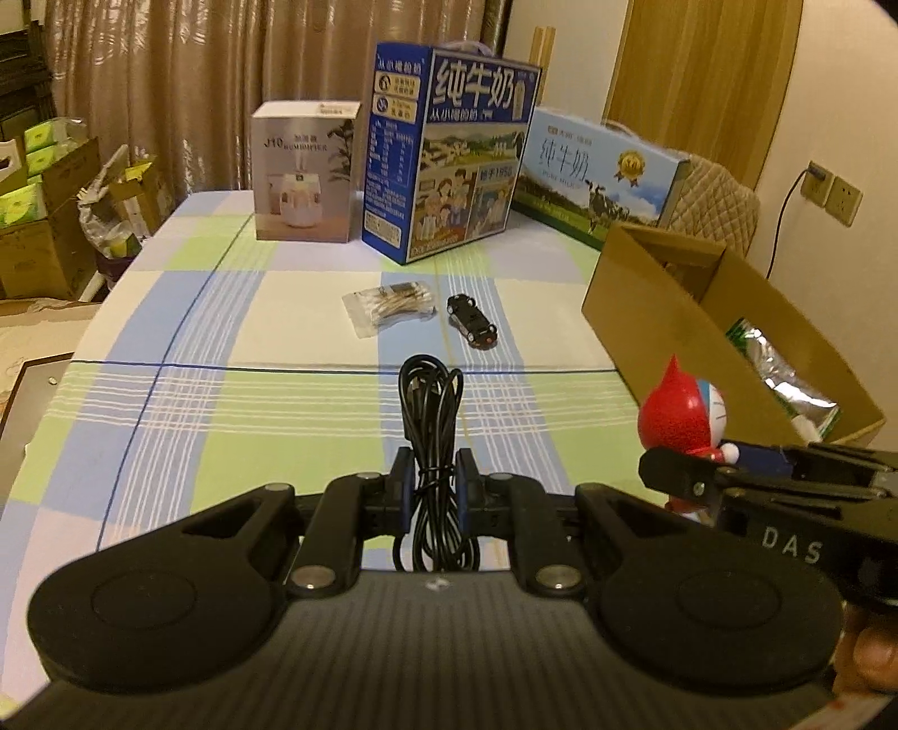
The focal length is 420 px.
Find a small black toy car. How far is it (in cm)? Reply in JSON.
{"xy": [481, 336], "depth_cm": 43.1}
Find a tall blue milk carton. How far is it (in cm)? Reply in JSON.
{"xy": [450, 115], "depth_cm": 43.1}
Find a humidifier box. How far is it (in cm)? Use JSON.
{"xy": [301, 140], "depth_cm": 45.2}
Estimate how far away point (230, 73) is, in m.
1.13
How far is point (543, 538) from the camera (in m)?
0.07
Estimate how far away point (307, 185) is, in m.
0.49
